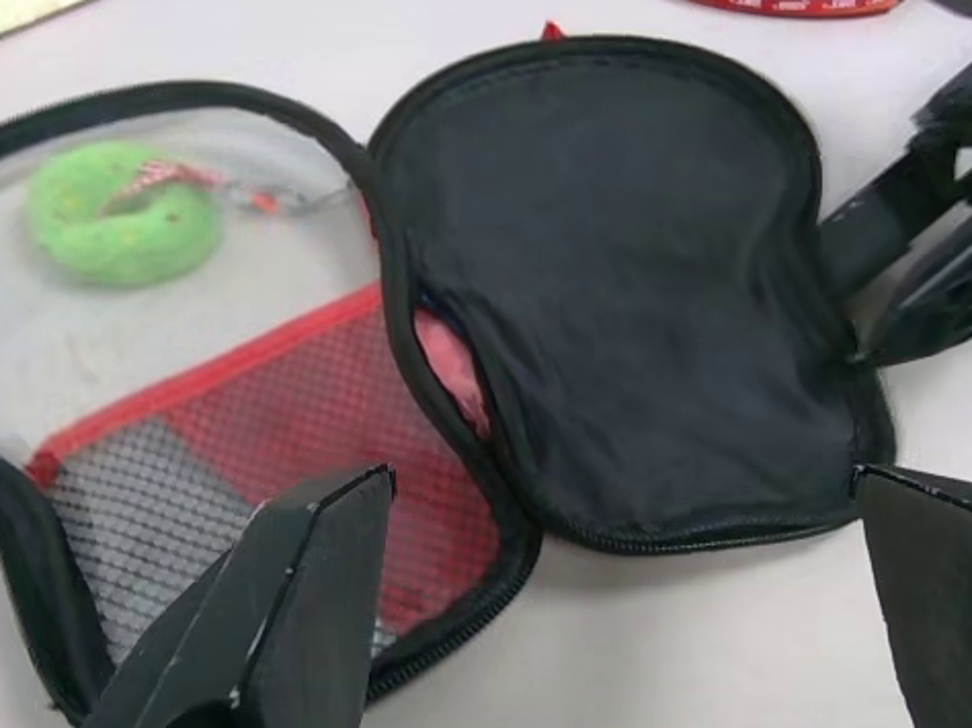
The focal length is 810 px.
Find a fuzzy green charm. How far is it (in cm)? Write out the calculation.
Position in the image: (152, 238)
Edges: (27, 214), (218, 214)
Apparent size = 218 - 27 = 191 px
True size ≈ 7.4 cm
Distance = focal length · true size / apparent size = 810 · 7.4 / 191 = 31.4 cm
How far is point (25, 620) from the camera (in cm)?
18.6
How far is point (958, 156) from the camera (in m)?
0.240
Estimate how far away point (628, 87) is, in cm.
34.7
